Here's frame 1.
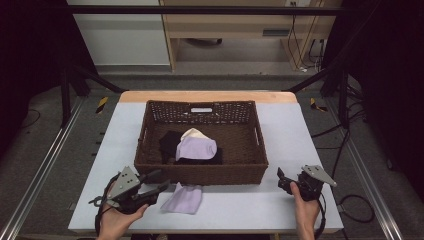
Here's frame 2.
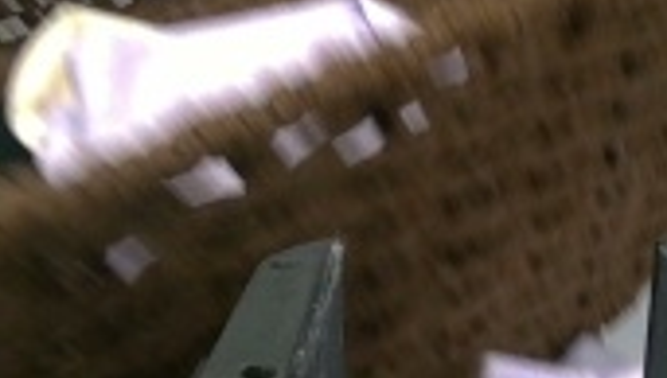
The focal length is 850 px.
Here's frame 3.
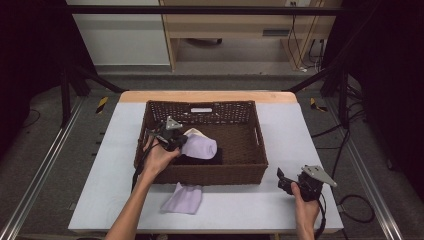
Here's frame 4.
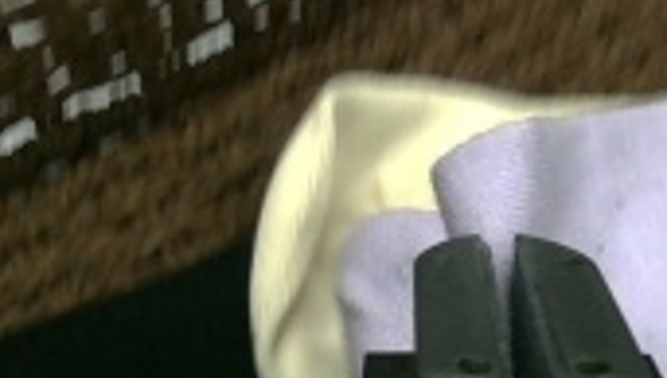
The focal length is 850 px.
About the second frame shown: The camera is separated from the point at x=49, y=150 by 27.0 cm.
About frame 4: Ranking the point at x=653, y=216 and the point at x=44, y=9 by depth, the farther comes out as the point at x=44, y=9.
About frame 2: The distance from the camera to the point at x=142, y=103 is 26.3 cm.
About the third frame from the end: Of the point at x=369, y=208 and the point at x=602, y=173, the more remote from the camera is the point at x=602, y=173.
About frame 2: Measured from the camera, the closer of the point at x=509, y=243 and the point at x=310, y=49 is the point at x=509, y=243.
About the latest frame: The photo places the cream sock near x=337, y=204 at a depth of 16.1 cm.
